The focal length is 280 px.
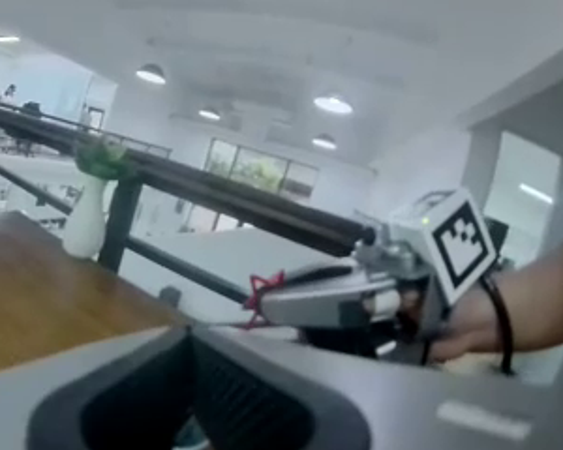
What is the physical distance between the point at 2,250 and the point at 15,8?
15.362 feet

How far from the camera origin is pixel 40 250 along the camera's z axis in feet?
1.598

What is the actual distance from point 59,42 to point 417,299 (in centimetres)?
548.0

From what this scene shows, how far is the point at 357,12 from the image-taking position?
3479mm

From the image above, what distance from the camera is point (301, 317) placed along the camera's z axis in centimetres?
23.5

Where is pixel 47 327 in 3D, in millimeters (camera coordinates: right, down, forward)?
(-338, 174, 325)

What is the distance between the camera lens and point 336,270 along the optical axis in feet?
0.930

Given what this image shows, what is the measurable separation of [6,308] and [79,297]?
0.143 metres

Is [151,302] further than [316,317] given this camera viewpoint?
Yes

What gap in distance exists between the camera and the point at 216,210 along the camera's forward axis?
607mm

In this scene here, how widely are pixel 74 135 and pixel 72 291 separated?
483mm

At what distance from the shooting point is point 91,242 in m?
0.550

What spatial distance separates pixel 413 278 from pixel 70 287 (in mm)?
547

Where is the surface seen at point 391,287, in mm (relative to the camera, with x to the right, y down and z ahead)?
(88, 50, 237)

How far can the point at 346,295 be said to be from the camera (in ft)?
0.755

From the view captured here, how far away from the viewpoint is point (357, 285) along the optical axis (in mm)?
238

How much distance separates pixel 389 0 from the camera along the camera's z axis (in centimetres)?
309.8

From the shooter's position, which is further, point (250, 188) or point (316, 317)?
point (250, 188)

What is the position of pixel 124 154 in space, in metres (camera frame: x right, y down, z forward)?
(-0.349, -0.160, 0.561)

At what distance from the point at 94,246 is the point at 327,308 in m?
0.567
